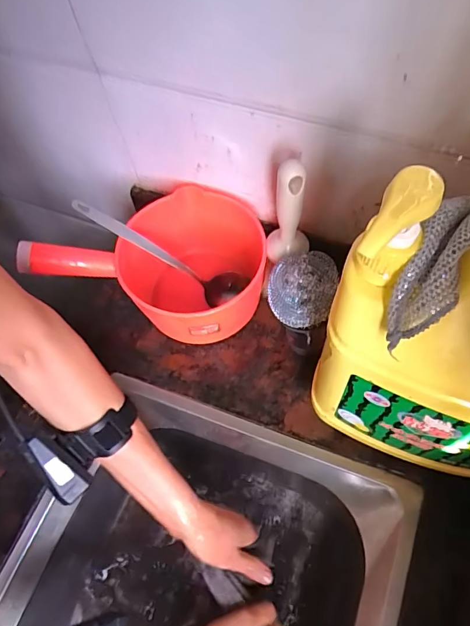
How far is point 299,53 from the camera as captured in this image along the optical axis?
0.371 meters

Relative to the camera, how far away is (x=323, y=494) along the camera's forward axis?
603 mm

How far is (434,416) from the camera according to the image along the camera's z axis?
312 mm

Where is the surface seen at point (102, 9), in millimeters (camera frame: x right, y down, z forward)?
(-121, -277, 414)

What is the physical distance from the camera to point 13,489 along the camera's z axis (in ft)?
1.632

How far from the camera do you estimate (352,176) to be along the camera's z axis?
44.8 cm

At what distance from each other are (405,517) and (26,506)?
0.419 m

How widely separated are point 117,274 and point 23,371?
0.574 ft

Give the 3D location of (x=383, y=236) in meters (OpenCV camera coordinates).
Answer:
(0.074, -0.038, 0.212)

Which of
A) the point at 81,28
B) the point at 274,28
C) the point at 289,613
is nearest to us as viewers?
the point at 274,28

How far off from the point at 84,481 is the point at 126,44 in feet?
1.358

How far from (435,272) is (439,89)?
18.6cm

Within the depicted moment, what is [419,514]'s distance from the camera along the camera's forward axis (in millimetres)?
446

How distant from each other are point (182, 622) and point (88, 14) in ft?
2.294

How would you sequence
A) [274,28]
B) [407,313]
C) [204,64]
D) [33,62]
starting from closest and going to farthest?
[407,313] < [274,28] < [204,64] < [33,62]

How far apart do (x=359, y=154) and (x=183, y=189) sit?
0.218m

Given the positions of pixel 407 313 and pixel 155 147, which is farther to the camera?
pixel 155 147

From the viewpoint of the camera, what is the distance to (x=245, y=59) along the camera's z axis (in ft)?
1.214

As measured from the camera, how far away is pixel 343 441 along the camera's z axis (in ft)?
1.593

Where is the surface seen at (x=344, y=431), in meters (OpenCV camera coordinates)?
(0.116, 0.126, 0.447)

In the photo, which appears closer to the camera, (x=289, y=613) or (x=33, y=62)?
(x=33, y=62)

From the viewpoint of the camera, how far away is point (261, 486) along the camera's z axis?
0.619 m

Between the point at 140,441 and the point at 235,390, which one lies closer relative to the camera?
the point at 140,441
